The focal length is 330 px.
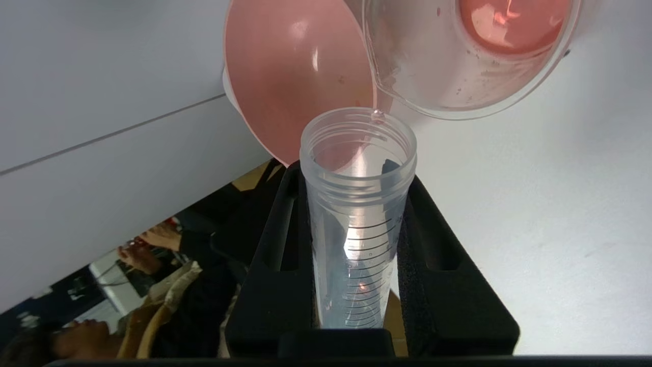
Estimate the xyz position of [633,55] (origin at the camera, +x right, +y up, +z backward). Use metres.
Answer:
(0.166, 0.067, -0.174)

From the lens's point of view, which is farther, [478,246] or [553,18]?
[478,246]

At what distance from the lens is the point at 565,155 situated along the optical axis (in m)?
0.216

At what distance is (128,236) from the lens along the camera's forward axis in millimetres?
624

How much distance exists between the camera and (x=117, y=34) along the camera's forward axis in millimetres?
273

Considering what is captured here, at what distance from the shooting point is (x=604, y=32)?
0.178 meters

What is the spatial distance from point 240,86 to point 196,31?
0.096 metres

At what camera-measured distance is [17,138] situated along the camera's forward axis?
0.924 feet

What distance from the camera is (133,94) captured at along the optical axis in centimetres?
33.8

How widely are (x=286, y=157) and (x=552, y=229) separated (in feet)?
0.708

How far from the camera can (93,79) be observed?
0.951 ft

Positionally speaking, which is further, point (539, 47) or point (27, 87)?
point (27, 87)

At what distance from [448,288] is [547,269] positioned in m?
0.246

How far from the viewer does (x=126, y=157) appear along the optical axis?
0.417 meters

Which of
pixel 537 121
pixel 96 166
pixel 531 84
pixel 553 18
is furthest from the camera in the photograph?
pixel 96 166

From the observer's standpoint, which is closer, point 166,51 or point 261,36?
point 261,36

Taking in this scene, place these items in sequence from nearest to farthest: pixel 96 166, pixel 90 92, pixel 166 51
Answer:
1. pixel 90 92
2. pixel 166 51
3. pixel 96 166

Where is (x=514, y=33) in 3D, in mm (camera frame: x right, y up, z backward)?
(117, 90, -199)

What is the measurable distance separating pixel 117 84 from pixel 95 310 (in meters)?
3.073

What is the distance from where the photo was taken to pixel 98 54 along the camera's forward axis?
0.897 ft

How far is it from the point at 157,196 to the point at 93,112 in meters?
0.287

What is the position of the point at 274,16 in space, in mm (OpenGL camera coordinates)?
(-39, 132, -264)

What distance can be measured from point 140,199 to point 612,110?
590mm
